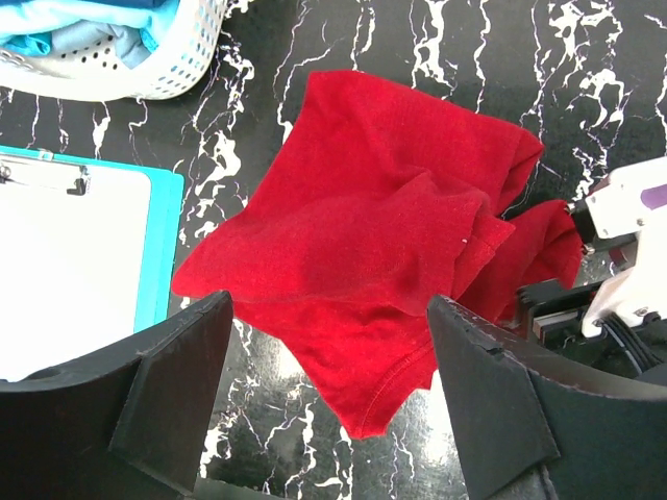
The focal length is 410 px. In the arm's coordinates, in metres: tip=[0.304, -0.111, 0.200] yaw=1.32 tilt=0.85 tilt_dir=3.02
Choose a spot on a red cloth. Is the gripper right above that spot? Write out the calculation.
Red cloth: at (369, 219)
Where the gripper would land: (347, 289)
Error right in the image ≈ 0.010 m
Error up in the image ≈ 0.036 m
Image right, in the arm's axes = (cos(yaw), sin(yaw)) = (cos(1.32), sin(1.32)) = (0.248, 0.969)
Image up, in the arm's axes = (-sin(yaw), cos(yaw)) = (-0.969, 0.248)
Move = error right * image right + error up * image up = 0.010 * (0.248, 0.969) + 0.036 * (-0.969, 0.248) = (-0.032, 0.019) m
Goal = tip + move = (0.304, -0.111) + (-0.032, 0.019) = (0.272, -0.092) m
Length of the move = sqrt((-0.032)^2 + 0.019^2) = 0.037 m
Lined up (within 0.02 m)? 0.037 >= 0.02, so no
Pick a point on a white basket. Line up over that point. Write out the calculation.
White basket: at (195, 25)
Where the gripper would land: (347, 289)
Error right in the image ≈ -0.118 m
Error up in the image ≈ 0.176 m
Image right, in the arm's axes = (cos(yaw), sin(yaw)) = (cos(1.32), sin(1.32)) = (0.248, 0.969)
Image up, in the arm's axes = (-sin(yaw), cos(yaw)) = (-0.969, 0.248)
Move = error right * image right + error up * image up = -0.118 * (0.248, 0.969) + 0.176 * (-0.969, 0.248) = (-0.200, -0.071) m
Goal = tip + move = (0.304, -0.111) + (-0.200, -0.071) = (0.104, -0.182) m
Length of the move = sqrt((-0.200)^2 + (-0.071)^2) = 0.212 m
Lined up already (within 0.02 m)? 0.212 >= 0.02, so no
